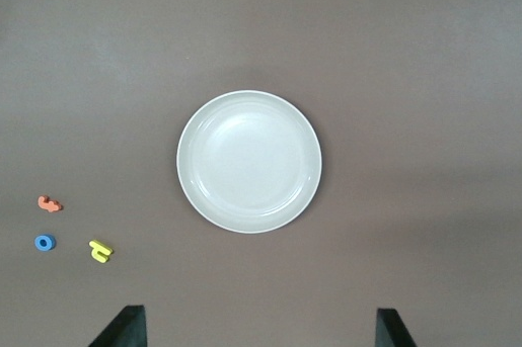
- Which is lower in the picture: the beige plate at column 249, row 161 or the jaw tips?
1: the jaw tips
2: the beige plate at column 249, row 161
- 1
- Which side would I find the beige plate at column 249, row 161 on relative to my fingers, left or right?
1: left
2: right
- 1
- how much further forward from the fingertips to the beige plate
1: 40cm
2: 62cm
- 1
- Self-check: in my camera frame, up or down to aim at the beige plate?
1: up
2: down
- 1
